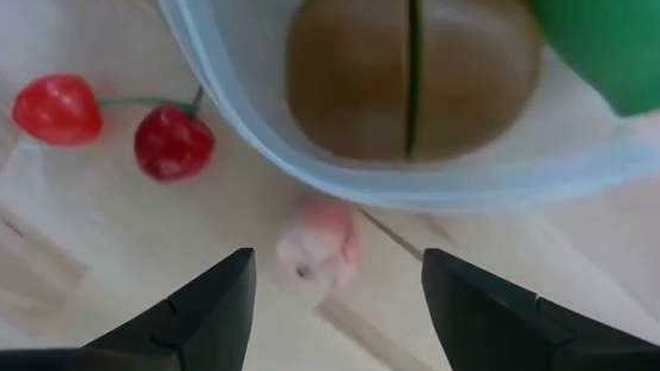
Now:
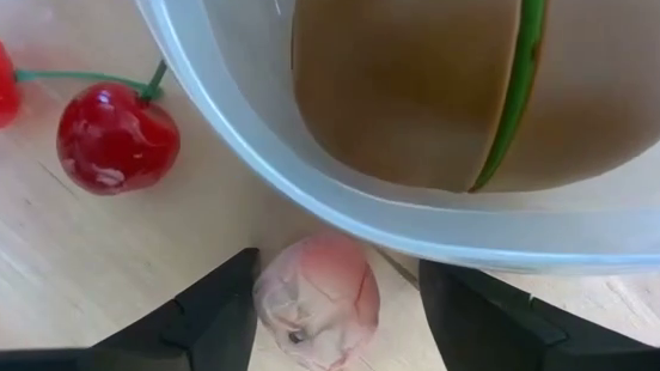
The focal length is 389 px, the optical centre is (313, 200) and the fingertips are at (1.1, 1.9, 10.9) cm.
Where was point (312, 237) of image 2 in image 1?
[311, 204]
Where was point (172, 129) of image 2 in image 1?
[209, 134]
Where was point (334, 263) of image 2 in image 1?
[326, 221]
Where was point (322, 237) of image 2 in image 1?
[318, 204]
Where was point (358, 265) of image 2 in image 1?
[343, 221]
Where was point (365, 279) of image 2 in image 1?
[349, 231]
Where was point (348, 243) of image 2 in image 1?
[337, 207]
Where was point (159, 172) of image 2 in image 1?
[203, 164]
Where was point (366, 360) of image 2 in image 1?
[352, 285]
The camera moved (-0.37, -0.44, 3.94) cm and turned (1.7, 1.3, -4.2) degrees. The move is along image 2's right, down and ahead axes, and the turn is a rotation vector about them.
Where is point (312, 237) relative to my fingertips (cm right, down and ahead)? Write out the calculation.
Same point in image 1: (311, 204)
Lens distortion: small
Without the rotation = (311, 204) rotated by (-1.7, -1.3, 4.2) degrees = (301, 215)
Parallax in y = 215 − 237 = -22 px
Pixels from centre = 215 − 200 = 15 px
Depth = (focal length × move down − pixels from centre × move ahead) ÷ parallax = (389 × (-0.44) − 15 × 3.94) ÷ (-22) = (-171.16 − 59.1) ÷ (-22) = -230.26 ÷ (-22) = 10.5 cm
Right of the camera = (x − centre x) × depth ÷ focal length = (312 − 313) × 10.5 ÷ 389 = 0.0 cm
Down from the camera = (y − centre y) × depth ÷ focal length = (237 − 200) × 10.5 ÷ 389 = 1.0 cm
From the fingertips = (right, down, depth) − fingertips = (0.0, 1.0, 10.5) − (1.1, 1.9, 10.9) = (-1.1, -0.9, -0.4) cm
Between the fingers? yes
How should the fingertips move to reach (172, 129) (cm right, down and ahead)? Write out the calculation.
Same point in image 1: (209, 134)
Lens distortion: small
Without the rotation = (209, 134) rotated by (-1.7, -1.3, 4.2) degrees = (205, 138)
Parallax in x = 205 − 172 = 33 px
Pixels from centre = 205 − 313 = -108 px
Depth = (focal length × move right − pixels from centre × move ahead) ÷ parallax = (389 × (-0.37) − (-108) × 3.94) ÷ 33 = (-143.93 − (-425.52)) ÷ 33 = 281.59 ÷ 33 = 8.5 cm
Right of the camera = (x − centre x) × depth ÷ focal length = (172 − 313) × 8.5 ÷ 389 = -3.1 cm
Down from the camera = (y − centre y) × depth ÷ focal length = (129 − 200) × 8.5 ÷ 389 = -1.6 cm
From the fingertips = (right, down, depth) − fingertips = (-3.1, -1.6, 8.5) − (1.1, 1.9, 10.9) = (-4.2, -3.5, -2.4) cm
Between the fingers? no
